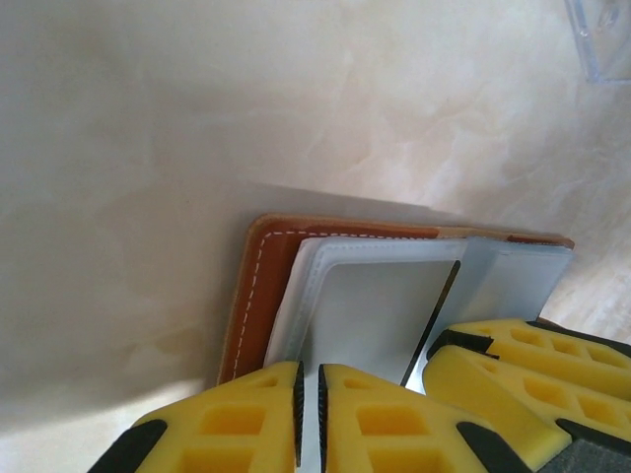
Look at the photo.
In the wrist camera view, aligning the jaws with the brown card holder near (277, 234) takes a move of 0.7 cm left and 3.9 cm up.
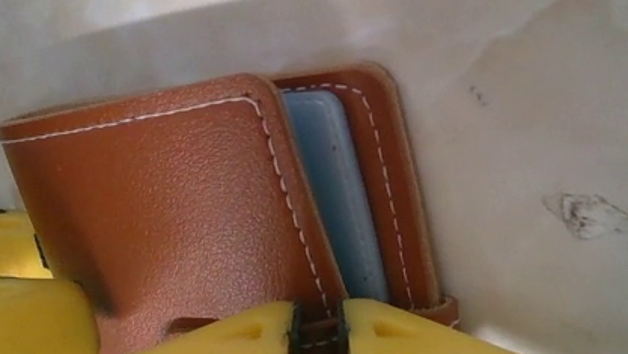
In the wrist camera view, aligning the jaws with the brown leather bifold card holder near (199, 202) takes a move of 1.9 cm left and 1.8 cm up.
